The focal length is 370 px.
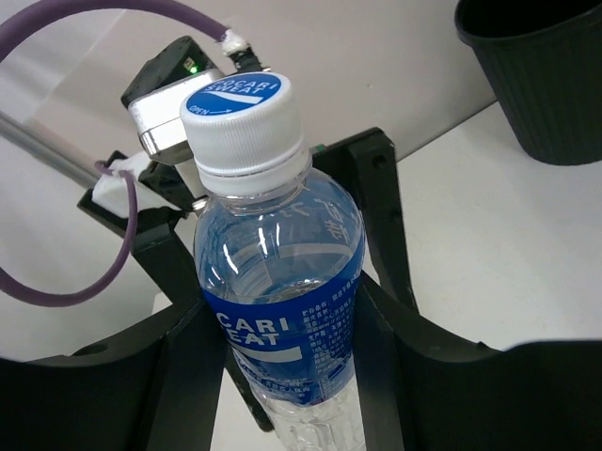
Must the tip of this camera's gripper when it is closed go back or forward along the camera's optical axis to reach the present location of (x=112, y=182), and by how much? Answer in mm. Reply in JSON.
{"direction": "forward", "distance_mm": 277}

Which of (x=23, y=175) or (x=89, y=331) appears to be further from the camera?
(x=89, y=331)

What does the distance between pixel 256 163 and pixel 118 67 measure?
697 millimetres

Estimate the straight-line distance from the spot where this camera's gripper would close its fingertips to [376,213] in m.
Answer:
0.07

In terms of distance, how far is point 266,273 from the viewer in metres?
0.10

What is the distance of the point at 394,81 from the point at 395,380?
78.3cm

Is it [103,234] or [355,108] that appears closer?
[355,108]

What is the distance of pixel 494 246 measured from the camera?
593 mm

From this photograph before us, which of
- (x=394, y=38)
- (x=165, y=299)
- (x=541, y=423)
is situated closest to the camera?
(x=541, y=423)

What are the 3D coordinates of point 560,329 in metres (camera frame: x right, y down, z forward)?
(0.336, 0.132, 0.480)

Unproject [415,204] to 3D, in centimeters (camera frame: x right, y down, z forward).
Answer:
(22.3, -4.8, 73.7)

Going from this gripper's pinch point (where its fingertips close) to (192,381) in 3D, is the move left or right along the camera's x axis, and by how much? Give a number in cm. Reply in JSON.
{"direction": "left", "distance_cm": 2.2}

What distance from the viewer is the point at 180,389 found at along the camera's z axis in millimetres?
82

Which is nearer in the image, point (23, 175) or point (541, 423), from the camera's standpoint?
point (541, 423)

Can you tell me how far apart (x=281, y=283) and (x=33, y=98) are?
31.92 inches

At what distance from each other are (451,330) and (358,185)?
45.7 centimetres

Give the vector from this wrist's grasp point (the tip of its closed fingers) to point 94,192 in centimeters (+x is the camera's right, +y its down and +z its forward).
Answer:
(-25.7, -6.5, 31.5)

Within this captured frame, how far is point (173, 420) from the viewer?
0.08 metres

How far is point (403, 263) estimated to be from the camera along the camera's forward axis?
0.697ft

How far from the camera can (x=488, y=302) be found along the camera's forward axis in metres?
0.55

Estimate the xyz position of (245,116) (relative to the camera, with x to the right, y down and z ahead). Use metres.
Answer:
(-0.013, -0.026, 0.087)

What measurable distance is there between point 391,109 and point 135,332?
804mm

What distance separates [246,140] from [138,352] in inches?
2.04

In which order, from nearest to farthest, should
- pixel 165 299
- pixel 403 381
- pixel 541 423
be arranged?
pixel 541 423
pixel 403 381
pixel 165 299

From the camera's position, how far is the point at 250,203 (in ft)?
0.33

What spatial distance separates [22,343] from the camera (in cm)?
126.1

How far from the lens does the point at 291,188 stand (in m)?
0.10
